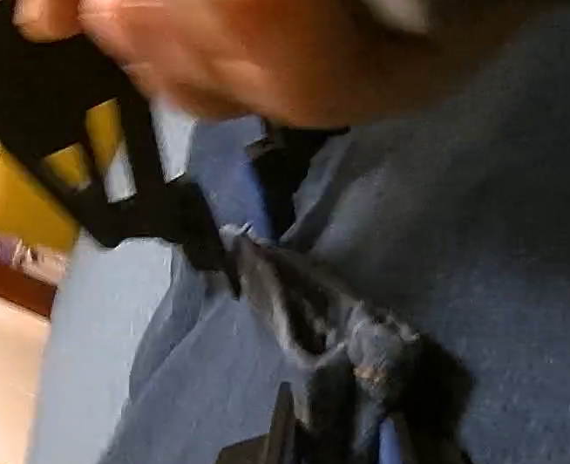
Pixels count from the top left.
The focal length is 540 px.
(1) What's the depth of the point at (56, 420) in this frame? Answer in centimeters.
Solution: 71.2
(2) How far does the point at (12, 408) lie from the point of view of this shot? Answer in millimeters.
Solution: 1957
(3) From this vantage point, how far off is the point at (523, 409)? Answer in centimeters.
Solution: 10.4
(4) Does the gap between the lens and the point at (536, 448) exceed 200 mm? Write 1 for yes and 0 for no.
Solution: 0
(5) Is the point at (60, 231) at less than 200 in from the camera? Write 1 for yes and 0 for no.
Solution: 1
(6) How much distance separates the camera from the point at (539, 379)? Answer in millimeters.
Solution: 105
